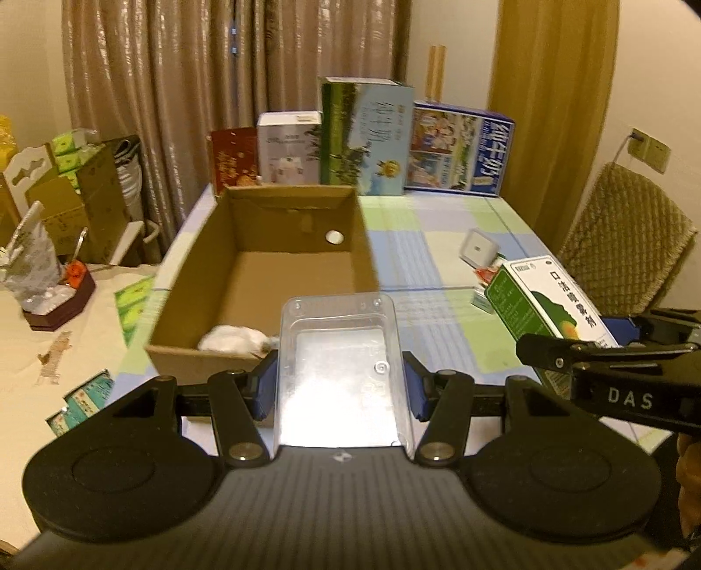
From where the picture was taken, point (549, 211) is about 1011 millimeters away.
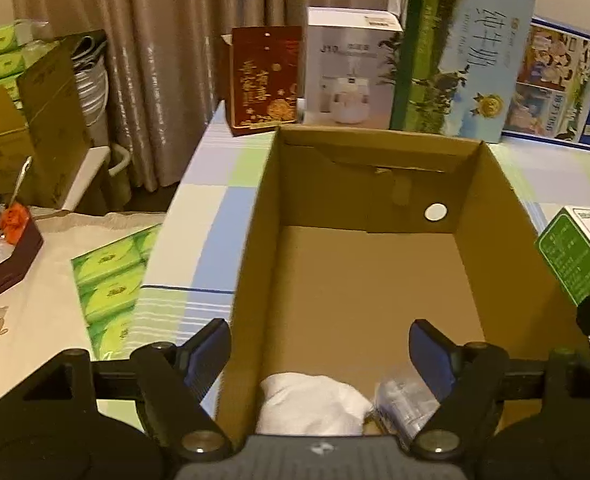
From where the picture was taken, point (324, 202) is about 441 millimeters away.
